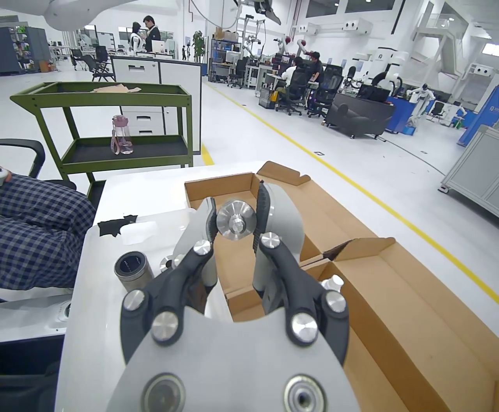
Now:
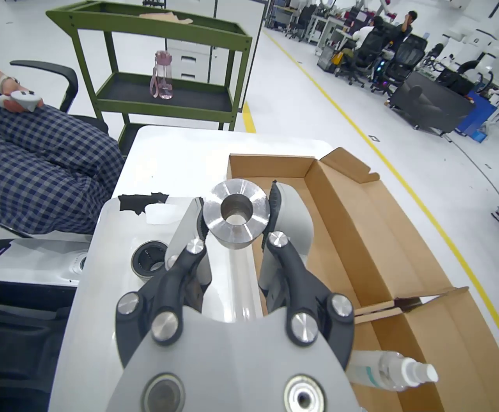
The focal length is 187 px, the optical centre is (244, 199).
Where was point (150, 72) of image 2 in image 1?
[110, 134]
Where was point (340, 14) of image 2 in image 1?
[268, 60]
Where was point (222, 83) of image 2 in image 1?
[176, 133]
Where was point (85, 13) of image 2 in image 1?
[45, 94]
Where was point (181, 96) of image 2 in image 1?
[141, 150]
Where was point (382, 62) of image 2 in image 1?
[311, 92]
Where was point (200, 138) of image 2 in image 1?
[160, 177]
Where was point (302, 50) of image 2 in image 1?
[244, 95]
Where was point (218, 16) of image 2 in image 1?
[162, 81]
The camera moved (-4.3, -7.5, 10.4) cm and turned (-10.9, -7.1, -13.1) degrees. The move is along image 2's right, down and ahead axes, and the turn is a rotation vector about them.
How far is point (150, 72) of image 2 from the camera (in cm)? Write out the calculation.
Match in image 1: (110, 134)
Lens distortion: too large to triangulate
Depth by eye ≈ 211.5 cm
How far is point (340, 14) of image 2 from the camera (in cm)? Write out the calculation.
Match in image 1: (268, 60)
Lens distortion: too large to triangulate
Depth by eye ≈ 388.9 cm
